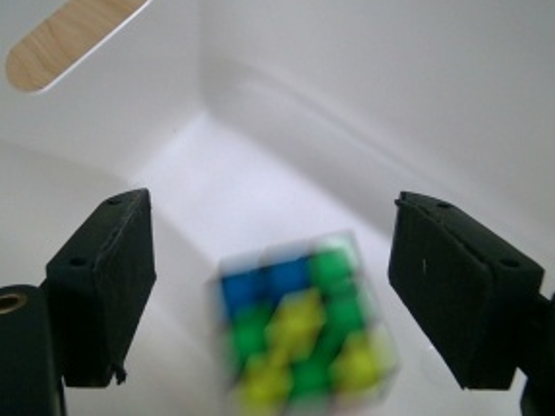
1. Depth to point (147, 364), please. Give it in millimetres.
213
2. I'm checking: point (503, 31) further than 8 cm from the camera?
yes
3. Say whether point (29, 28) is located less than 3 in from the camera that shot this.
no
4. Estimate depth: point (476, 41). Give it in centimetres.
17
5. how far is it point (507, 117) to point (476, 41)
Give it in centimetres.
4
